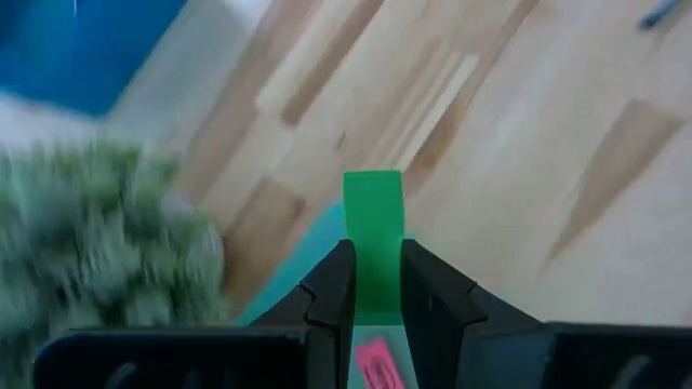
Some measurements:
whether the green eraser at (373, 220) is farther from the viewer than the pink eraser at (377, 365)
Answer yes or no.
No.
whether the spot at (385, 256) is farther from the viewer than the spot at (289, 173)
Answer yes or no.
No.
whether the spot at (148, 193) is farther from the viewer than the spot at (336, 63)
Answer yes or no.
No.
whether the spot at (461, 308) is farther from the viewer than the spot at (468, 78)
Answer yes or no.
No.
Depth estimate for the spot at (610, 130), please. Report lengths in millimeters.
224 millimeters.
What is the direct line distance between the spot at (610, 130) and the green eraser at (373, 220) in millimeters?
207 millimeters.
